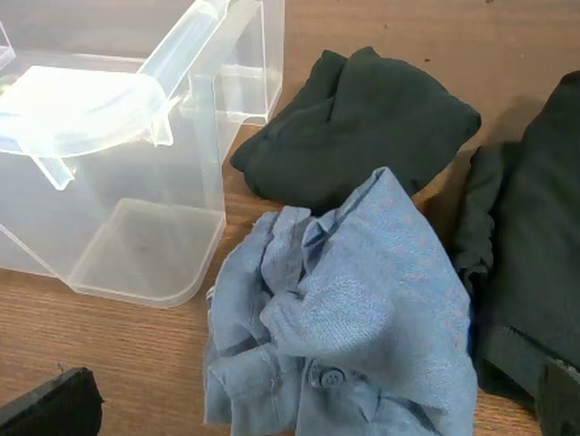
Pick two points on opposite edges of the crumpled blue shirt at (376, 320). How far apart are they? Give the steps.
Real size ≈ 11.5 cm
Opposite edges: (207, 320), (470, 320)
Apparent size = 470 − 207 = 263 px
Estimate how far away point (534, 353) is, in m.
0.186
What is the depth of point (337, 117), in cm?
27.3
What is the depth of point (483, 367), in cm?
19.9
